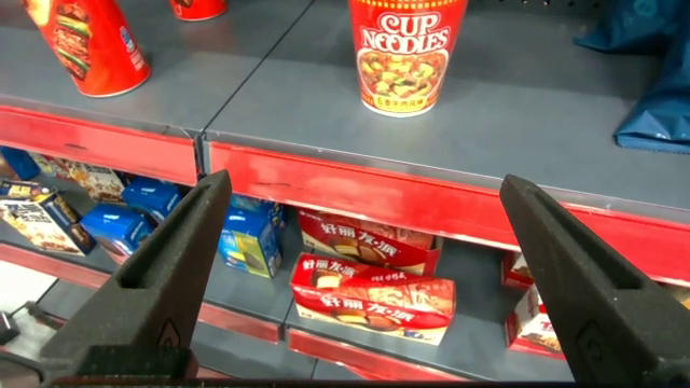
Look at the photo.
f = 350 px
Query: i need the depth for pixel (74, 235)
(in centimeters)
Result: Approximately 66.5 centimeters.
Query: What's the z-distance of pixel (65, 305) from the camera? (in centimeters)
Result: Approximately 102.1 centimeters.
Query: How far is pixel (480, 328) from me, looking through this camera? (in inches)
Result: Approximately 23.1 inches.
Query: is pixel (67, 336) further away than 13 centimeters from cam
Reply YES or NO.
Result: NO.
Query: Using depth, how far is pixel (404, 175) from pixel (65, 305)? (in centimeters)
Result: Approximately 118.9 centimeters.
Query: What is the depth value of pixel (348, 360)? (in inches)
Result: Approximately 23.8 inches.
